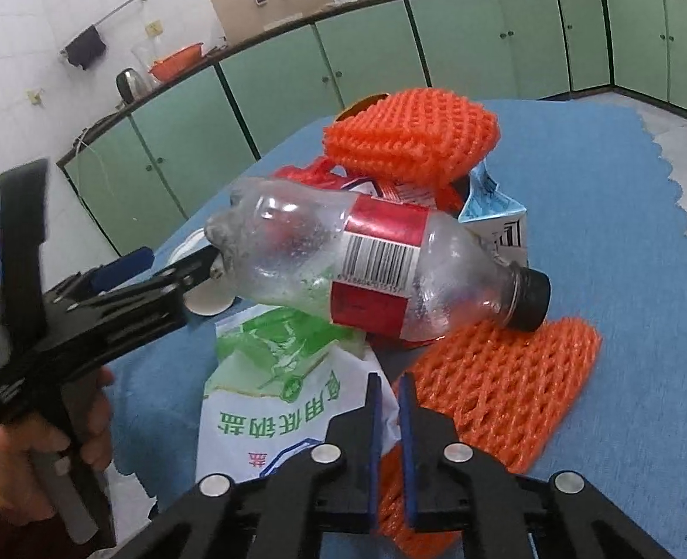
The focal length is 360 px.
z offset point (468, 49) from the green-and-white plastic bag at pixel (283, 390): 1240 mm
